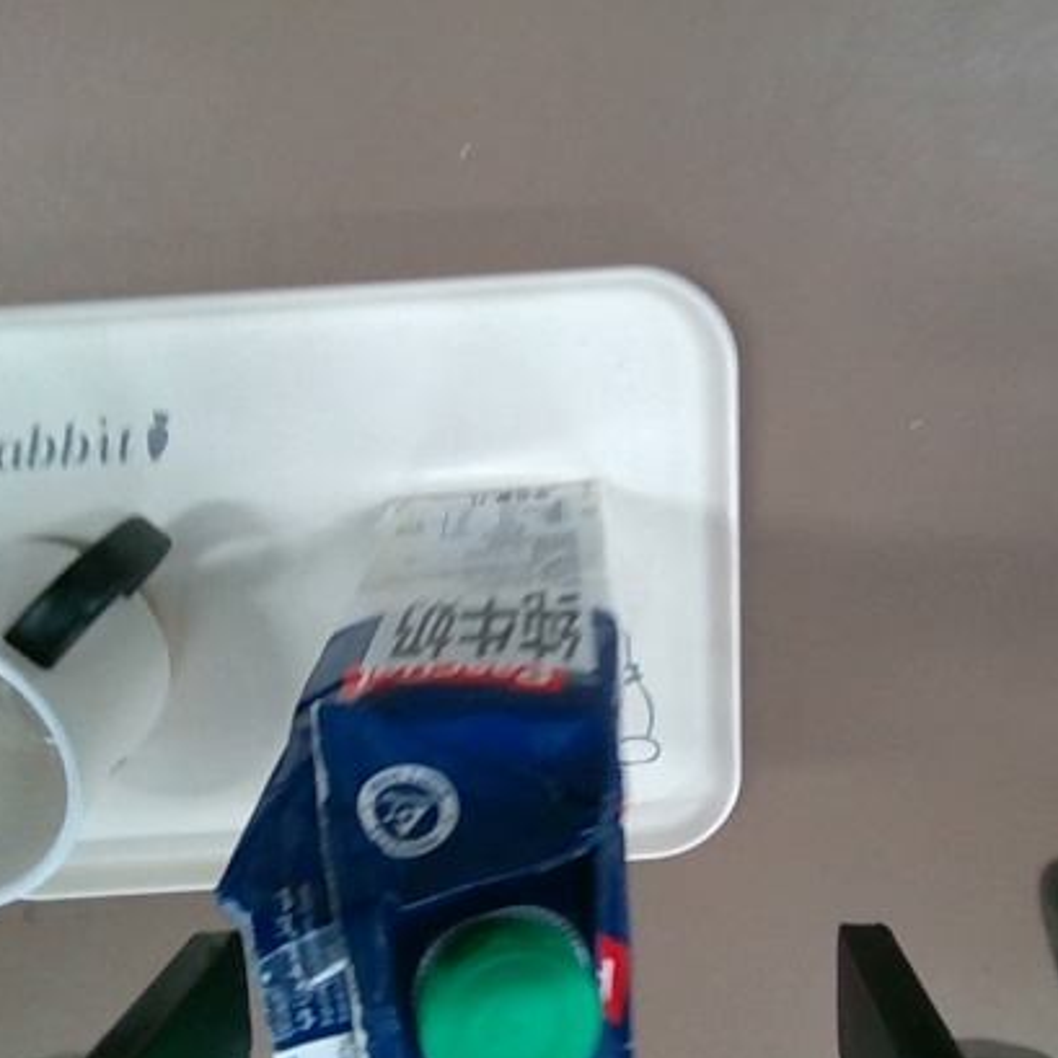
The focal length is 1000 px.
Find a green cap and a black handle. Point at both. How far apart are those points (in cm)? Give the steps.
Green cap: at (508, 1002), depth ≈ 16.3 cm
Black handle: at (128, 554), depth ≈ 29.4 cm
Gap across the image ≈ 14.7 cm
Depth gap = 29.4 - 16.3 = 13.1 cm
Total distance = √(gap across the image² + depth gap²) = √(14.7² + 13.1²) = 19.7 cm
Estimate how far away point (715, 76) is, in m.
0.306
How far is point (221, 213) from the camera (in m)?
0.313
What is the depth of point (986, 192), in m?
0.320
